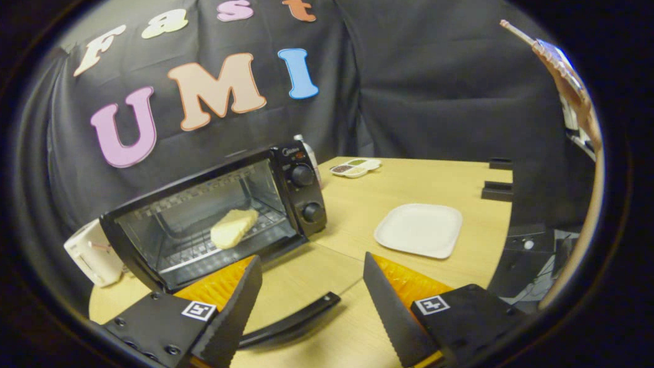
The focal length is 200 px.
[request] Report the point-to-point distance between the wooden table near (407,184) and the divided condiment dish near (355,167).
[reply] 23.3 cm
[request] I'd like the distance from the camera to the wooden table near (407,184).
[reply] 48.8 cm
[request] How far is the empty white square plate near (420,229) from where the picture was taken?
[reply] 30.1 cm
